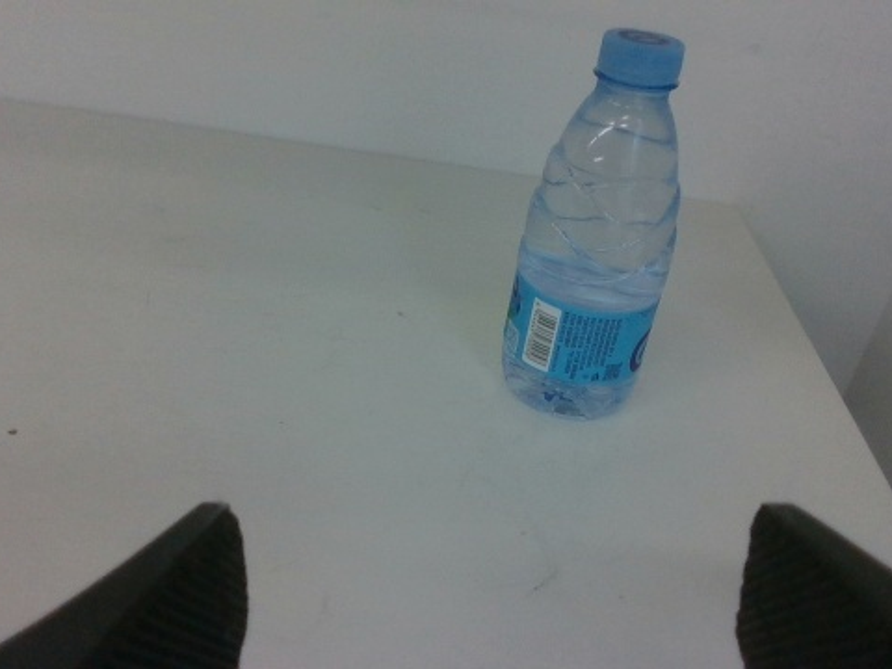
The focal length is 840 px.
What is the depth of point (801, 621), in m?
0.100
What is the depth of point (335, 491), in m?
0.334
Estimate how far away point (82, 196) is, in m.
0.509
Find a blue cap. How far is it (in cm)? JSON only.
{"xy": [638, 62], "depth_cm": 30.7}
